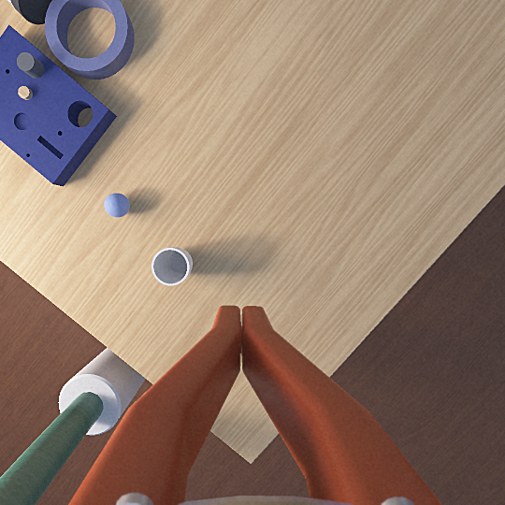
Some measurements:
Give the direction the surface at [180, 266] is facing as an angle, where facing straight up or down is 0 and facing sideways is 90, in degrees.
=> 1
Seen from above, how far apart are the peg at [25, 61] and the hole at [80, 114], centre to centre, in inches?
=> 3
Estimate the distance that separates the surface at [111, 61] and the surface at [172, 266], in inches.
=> 11
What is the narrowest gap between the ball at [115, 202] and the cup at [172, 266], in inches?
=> 3
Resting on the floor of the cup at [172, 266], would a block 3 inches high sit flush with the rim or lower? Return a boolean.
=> false
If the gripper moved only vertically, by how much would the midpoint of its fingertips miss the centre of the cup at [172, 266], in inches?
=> 4
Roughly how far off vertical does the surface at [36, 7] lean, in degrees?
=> 0
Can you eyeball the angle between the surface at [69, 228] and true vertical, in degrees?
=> 90
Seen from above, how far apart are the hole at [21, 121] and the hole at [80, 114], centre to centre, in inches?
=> 3
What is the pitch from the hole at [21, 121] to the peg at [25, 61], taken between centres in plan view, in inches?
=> 3
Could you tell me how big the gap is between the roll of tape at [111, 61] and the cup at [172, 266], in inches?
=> 10
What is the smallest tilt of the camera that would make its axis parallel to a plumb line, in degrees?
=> 5
